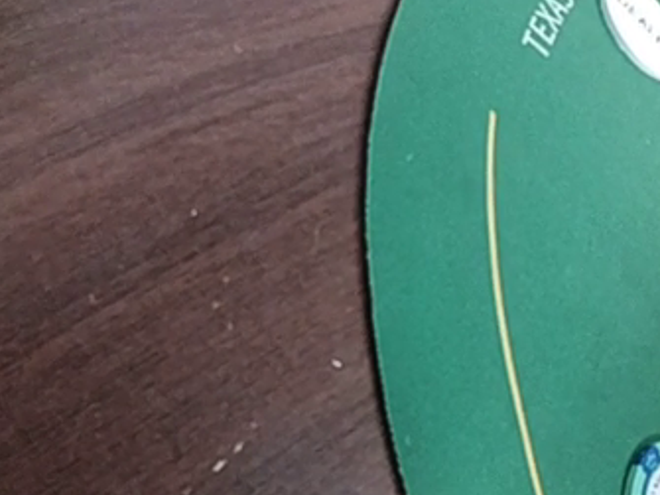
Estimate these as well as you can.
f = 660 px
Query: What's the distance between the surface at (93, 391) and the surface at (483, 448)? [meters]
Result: 0.088 m
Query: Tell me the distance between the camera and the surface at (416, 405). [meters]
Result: 0.144 m
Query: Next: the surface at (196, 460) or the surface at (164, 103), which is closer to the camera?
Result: the surface at (196, 460)
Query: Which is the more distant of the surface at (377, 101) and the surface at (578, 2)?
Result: the surface at (578, 2)
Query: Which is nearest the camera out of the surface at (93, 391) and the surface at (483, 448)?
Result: the surface at (93, 391)
